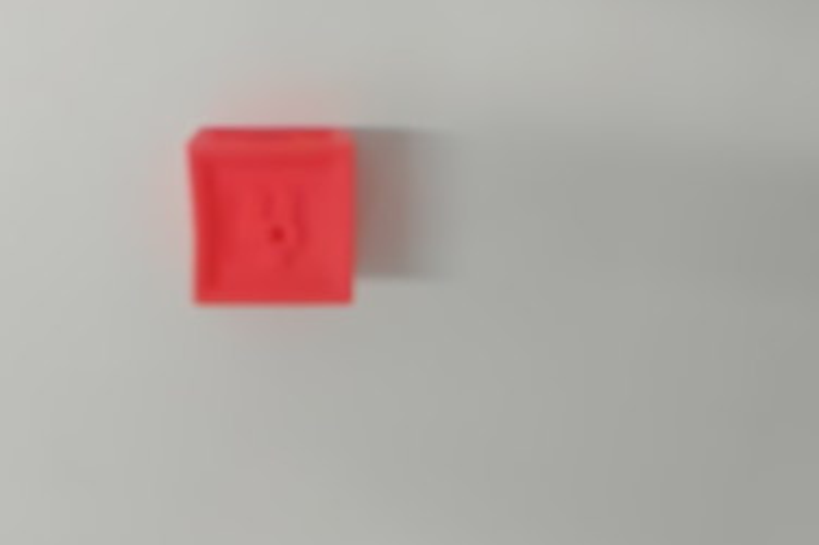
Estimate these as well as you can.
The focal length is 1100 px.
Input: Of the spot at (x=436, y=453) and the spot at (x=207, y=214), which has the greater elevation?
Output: the spot at (x=207, y=214)
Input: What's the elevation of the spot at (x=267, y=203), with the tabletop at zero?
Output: 0.046 m
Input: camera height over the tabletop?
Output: 0.403 m
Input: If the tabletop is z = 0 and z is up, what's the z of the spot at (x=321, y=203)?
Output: 0.044 m
